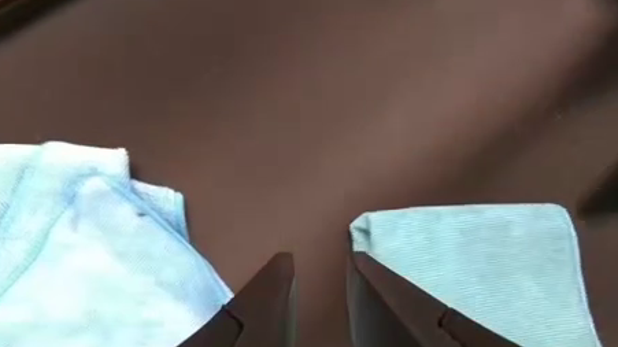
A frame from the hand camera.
**Question:** how far away is pixel x=452, y=89 from the camera in this shot
Tell me briefly.
**Answer:** Approximately 0.371 m.

**Question:** Compute the depth difference, pixel x=439, y=239 minus pixel x=155, y=203. Tell me briefly.
**Answer:** Looks like 0.048 m.

**Question:** What is the true 3D distance from pixel x=71, y=172 to pixel x=555, y=11? Tell me briefly.
**Answer:** They're about 0.431 m apart.

**Question:** Compared with pixel x=555, y=11, is pixel x=78, y=61 closer to the camera?
**Answer:** yes

